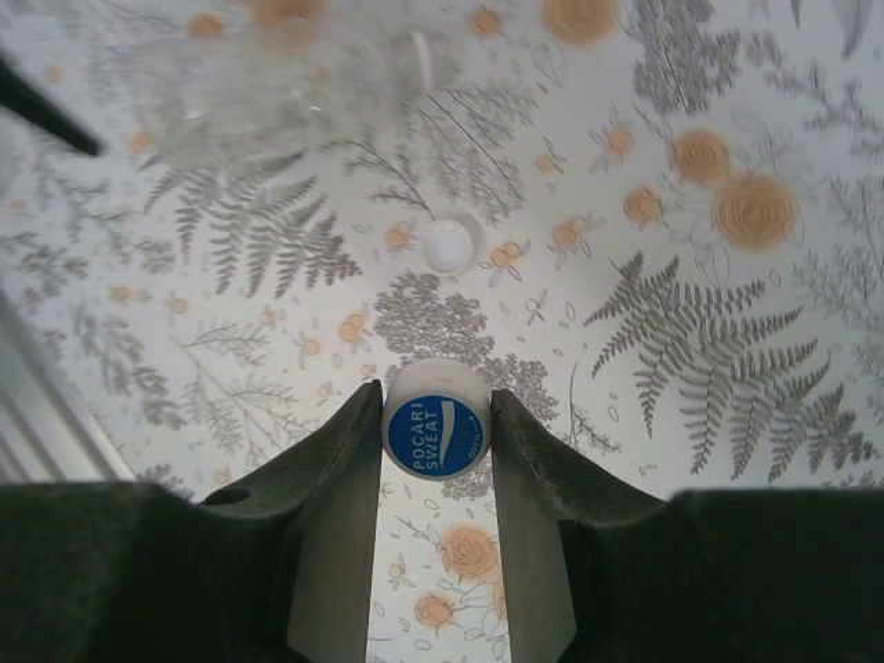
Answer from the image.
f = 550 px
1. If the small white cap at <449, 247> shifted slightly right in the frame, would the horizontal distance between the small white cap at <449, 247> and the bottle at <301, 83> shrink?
No.
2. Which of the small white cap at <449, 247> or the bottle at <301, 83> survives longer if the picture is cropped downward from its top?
The small white cap.
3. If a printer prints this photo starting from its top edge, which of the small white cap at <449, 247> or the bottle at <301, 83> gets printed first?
The bottle.
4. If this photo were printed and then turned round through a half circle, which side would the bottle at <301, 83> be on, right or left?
Right.
